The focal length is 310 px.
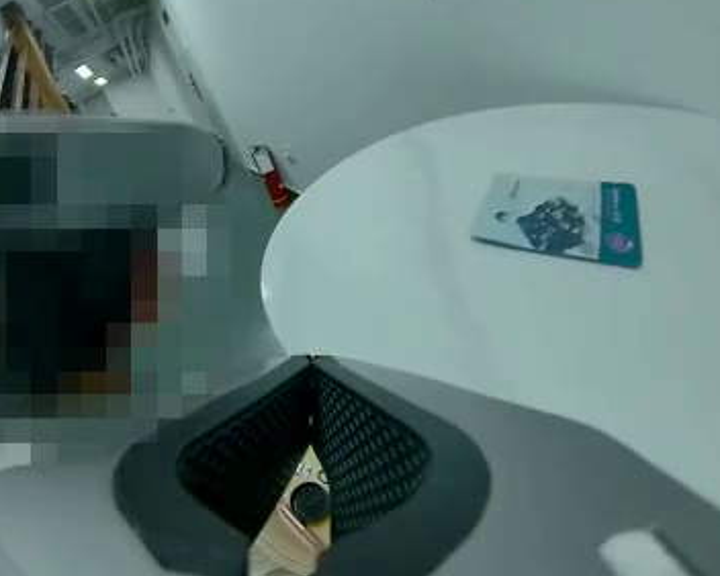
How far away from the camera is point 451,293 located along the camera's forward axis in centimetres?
25.4

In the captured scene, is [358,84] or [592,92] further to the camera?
[358,84]

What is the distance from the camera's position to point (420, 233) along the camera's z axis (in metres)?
0.31

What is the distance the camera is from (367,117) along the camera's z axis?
885mm

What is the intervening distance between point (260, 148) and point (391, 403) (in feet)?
6.61

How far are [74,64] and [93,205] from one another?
4755 millimetres

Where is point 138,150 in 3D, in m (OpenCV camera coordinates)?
(-0.063, -0.036, 0.067)

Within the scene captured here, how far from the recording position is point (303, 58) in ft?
2.94

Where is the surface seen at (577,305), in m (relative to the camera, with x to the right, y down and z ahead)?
(0.158, 0.019, 0.212)

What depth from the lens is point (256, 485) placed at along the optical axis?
0.299 feet

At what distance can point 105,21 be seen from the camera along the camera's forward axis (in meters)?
1.92

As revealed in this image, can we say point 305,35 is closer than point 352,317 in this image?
No

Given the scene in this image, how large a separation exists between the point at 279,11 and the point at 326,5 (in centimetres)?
30.9

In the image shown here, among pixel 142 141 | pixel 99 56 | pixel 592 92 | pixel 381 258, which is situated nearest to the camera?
pixel 142 141

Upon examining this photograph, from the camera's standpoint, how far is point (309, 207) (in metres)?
0.41

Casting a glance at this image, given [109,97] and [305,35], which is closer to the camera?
[305,35]

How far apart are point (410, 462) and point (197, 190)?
0.10 m

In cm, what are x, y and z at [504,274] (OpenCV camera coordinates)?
(11.8, -0.7, 24.9)

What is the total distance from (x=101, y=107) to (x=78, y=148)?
4718 millimetres

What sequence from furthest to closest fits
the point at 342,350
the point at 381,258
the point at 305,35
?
the point at 305,35, the point at 381,258, the point at 342,350

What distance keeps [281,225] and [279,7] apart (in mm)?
990

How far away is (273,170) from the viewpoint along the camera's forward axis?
182.0cm

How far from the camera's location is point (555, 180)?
0.30 metres
